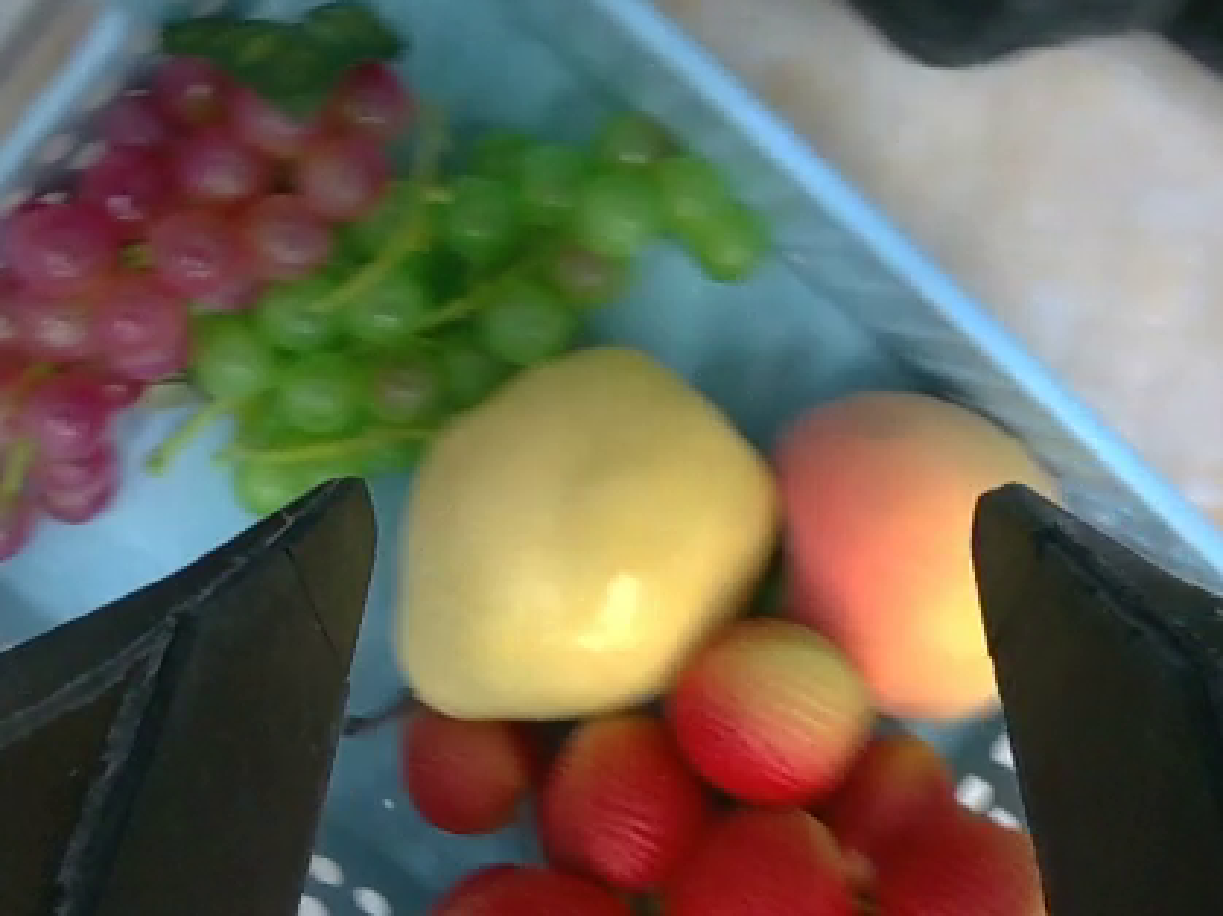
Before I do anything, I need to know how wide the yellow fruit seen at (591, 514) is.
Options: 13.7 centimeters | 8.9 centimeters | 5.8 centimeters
8.9 centimeters

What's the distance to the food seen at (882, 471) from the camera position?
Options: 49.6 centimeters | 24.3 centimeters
24.3 centimeters

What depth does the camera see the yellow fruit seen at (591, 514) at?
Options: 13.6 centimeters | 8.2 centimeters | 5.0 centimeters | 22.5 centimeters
22.5 centimeters

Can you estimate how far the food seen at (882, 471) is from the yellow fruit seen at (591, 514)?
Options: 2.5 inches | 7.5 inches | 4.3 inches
2.5 inches

